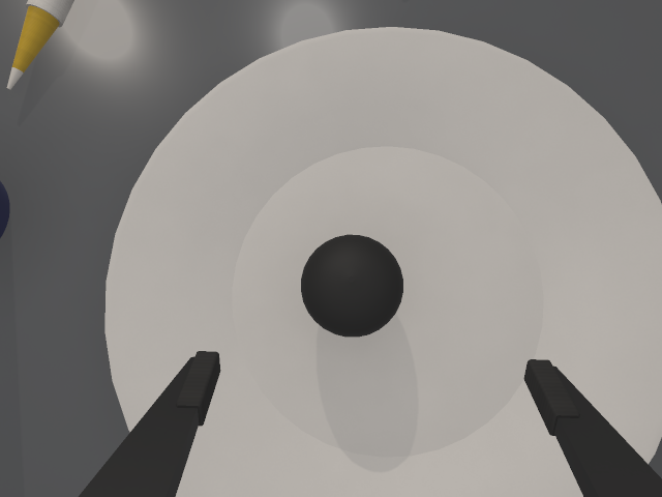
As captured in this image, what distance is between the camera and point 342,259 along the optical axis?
0.212 meters

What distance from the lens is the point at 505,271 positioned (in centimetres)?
24.9

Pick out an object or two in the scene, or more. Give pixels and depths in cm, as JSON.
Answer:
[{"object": "plate", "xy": [470, 237], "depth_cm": 25.3}, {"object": "ball", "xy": [352, 286], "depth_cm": 20.9}]

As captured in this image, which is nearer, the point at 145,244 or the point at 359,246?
the point at 359,246

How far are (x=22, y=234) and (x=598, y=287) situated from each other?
27.0cm

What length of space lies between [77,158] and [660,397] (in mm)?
285

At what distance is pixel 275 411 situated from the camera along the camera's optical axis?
243mm

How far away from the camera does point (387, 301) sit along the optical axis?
214 millimetres

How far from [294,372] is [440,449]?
7.1 cm

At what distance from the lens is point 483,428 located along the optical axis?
237 millimetres

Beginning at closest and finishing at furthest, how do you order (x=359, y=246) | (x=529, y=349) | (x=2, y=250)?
1. (x=359, y=246)
2. (x=529, y=349)
3. (x=2, y=250)

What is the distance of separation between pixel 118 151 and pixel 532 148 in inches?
7.84

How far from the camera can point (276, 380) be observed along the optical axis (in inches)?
9.68

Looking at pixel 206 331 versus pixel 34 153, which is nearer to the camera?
pixel 206 331

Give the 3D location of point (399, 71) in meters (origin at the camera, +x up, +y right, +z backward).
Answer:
(0.083, 0.032, -0.257)

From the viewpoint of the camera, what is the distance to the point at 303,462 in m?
0.236

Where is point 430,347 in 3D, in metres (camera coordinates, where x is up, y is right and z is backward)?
(-0.044, 0.044, -0.245)

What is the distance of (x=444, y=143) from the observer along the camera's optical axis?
259mm
